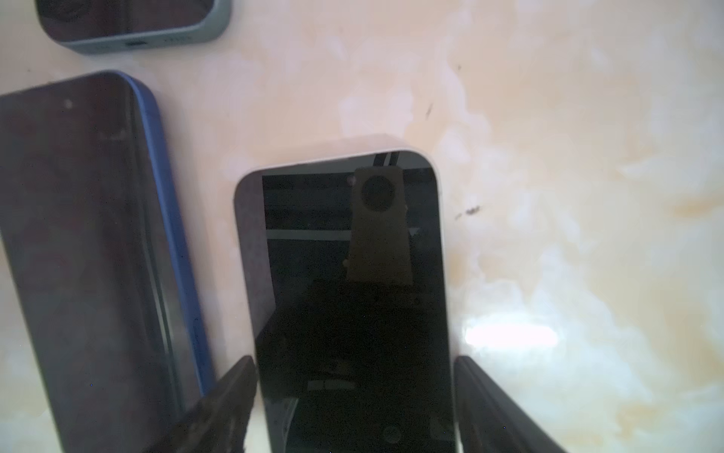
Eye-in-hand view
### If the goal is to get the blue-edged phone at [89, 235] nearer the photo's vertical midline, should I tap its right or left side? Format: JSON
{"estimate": "left"}

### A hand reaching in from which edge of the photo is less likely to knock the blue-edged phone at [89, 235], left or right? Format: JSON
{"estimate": "right"}

